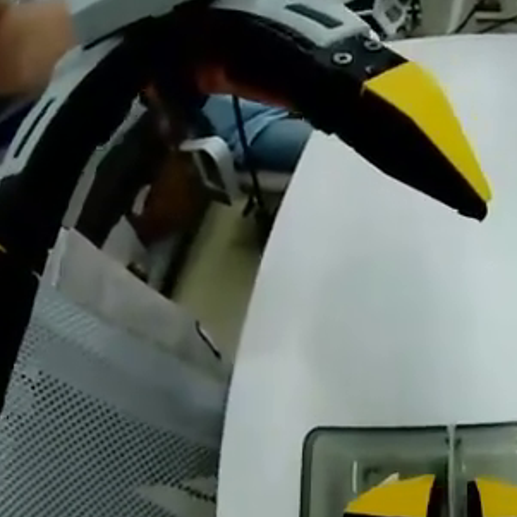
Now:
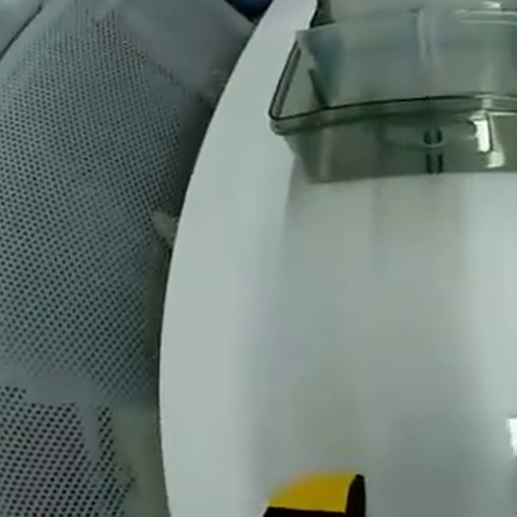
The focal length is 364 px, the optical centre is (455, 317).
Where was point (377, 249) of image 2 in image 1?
out of view
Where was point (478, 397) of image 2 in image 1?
out of view
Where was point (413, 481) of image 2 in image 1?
out of view
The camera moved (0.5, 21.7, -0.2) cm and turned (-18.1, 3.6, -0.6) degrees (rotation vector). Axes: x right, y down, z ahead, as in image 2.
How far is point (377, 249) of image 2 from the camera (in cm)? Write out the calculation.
Same point in image 1: out of view, so can't triangulate
Depth by eye ~ 13.8 cm
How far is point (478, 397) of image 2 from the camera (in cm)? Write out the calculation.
Same point in image 1: out of view, so can't triangulate
Depth by eye ~ 12.6 cm
